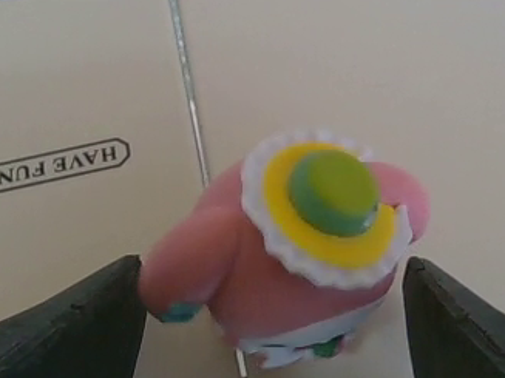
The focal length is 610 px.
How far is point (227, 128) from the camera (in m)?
0.180
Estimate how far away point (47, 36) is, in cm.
19.4
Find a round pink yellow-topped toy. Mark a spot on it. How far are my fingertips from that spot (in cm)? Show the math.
Where the fingertips would meet: at (272, 271), depth: about 14.9 cm
Round pink yellow-topped toy: at (294, 241), depth: about 10.2 cm
Ahead = object depth - fingertip depth = 10.2 - 14.9 = -4.7 cm
Right of the fingertips: about 0.5 cm
Down from the fingertips: about -1.1 cm
Total distance = sqrt(ahead^2 + right^2 + down^2) = sqrt((-4.7)^2 + 0.5^2 + (-1.1)^2) = 4.9 cm
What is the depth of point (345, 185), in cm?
10.5
